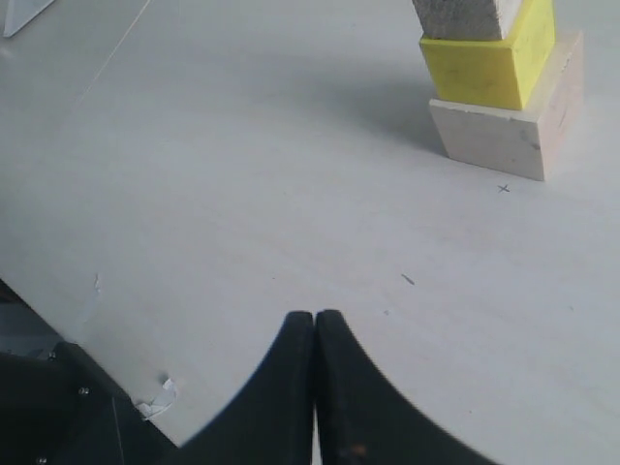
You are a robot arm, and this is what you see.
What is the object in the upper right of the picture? It is a stack of blocks.
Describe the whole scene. A stack of blocks stands on a pale, flat surface at the upper right, with a yellow block between a white one below and a grey one above. Dark gripper parts show at the bottom of the picture. The surface is mostly empty, with a few small dark marks and a scuffed patch near the lower left.
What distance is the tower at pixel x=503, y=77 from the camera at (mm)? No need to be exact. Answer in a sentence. The camera sees the tower at pixel x=503, y=77 at a depth of 303 mm.
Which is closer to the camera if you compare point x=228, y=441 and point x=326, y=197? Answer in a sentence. Comparing how far point x=228, y=441 and point x=326, y=197 are from the camera, the nearer is point x=228, y=441.
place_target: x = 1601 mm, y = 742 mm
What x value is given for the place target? 1601 mm
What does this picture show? It shows a view from above a dark gripper, looking at a pale surface with a small stack of blocks on it.
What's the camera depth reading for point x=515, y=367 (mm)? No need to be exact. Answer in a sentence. Point x=515, y=367 sits 332 mm from the camera.
